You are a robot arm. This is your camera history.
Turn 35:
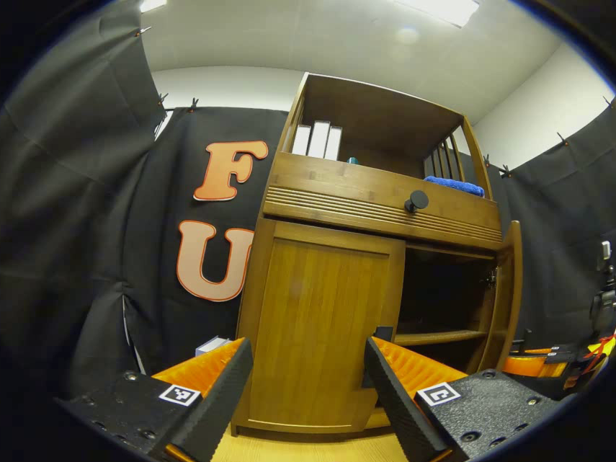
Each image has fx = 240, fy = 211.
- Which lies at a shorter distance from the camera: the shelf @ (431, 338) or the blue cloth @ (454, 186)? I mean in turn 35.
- The shelf is nearer the lens.
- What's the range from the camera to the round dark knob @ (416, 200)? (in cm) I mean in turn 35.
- I'd say 37.7 cm.
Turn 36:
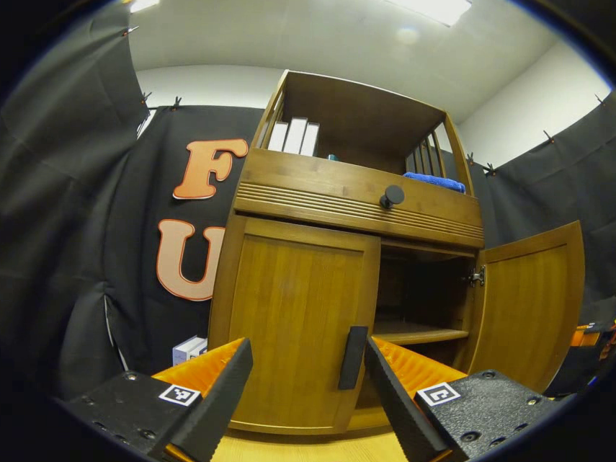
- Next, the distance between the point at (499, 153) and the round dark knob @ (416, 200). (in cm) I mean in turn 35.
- About 194.0 cm apart.
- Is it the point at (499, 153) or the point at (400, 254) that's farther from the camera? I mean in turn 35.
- I think the point at (499, 153).
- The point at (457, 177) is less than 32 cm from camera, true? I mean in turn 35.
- No
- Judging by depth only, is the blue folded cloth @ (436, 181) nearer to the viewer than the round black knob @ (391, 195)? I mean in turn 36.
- No
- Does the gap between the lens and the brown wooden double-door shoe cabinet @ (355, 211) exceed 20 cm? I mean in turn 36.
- Yes
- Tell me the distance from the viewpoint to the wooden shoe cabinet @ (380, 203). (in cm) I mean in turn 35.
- That's 40.5 cm.
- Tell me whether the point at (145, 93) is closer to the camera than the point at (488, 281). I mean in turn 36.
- No
